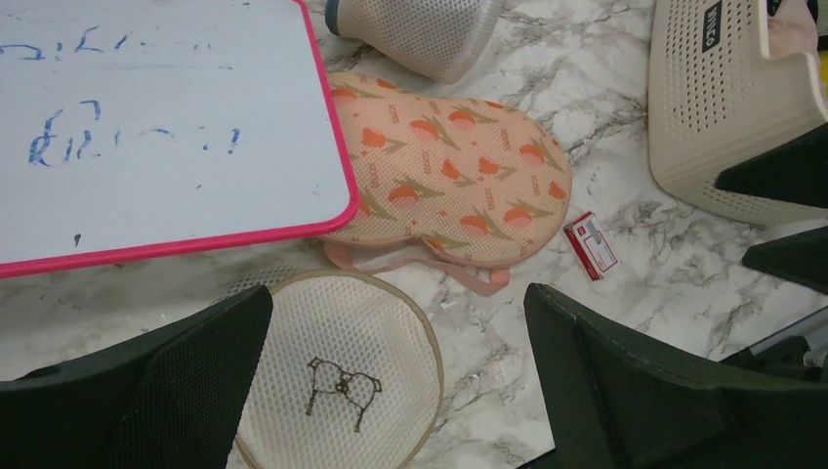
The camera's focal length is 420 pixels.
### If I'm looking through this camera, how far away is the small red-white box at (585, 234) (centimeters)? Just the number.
47.9

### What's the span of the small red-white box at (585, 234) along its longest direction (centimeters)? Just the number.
6.8

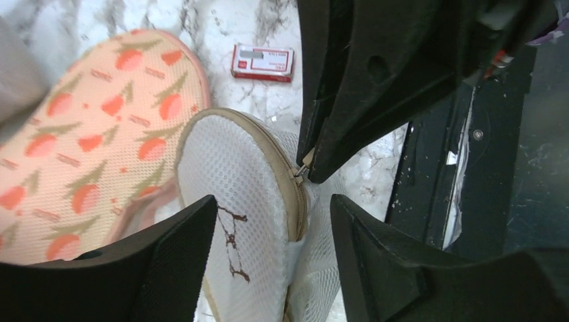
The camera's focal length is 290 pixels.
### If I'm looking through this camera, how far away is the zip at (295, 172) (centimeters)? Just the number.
14.8

